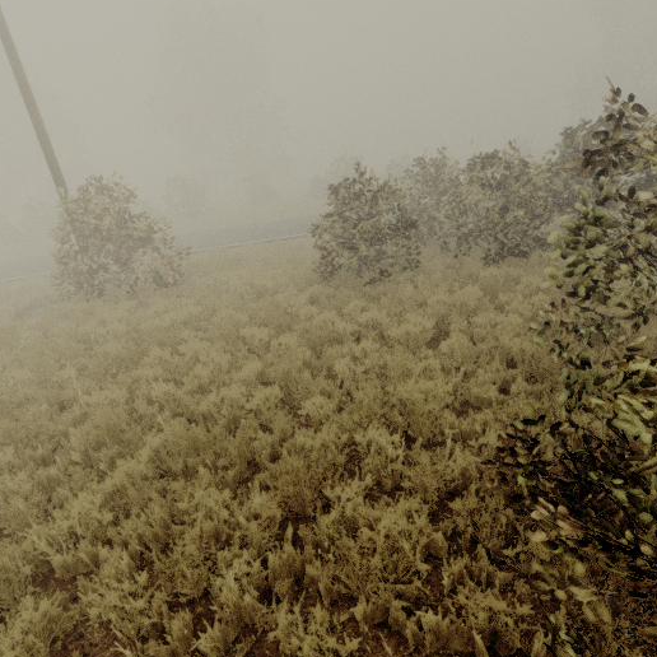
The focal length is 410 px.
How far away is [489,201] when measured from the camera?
987cm

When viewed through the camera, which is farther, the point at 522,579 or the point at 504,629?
the point at 522,579

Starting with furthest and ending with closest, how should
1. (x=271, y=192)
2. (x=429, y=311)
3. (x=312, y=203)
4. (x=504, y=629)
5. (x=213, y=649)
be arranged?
1. (x=271, y=192)
2. (x=312, y=203)
3. (x=429, y=311)
4. (x=213, y=649)
5. (x=504, y=629)

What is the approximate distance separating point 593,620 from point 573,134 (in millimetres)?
11367

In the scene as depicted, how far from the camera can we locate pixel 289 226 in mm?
21465

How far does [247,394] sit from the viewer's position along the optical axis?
19.8ft

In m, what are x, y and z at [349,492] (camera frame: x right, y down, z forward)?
(0.21, 1.56, 3.90)

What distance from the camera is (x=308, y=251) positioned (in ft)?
51.7

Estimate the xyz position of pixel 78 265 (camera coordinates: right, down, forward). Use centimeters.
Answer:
(-721, -184, 1194)

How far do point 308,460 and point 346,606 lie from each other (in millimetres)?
1611

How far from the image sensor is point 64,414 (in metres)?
6.44

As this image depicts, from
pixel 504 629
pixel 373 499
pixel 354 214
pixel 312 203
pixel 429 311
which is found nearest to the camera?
pixel 504 629

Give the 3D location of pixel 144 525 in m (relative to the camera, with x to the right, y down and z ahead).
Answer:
(-1.92, 2.05, 4.32)

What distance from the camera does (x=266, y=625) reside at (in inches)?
129

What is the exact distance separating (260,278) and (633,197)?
8.97 meters

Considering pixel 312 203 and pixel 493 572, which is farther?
pixel 312 203

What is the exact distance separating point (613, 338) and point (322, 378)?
4.67 m

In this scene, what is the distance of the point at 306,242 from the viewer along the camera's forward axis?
1807cm

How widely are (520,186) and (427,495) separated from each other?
872cm

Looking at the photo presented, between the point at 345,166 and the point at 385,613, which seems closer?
the point at 385,613

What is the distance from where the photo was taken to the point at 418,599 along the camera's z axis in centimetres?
345

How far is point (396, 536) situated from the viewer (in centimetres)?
357
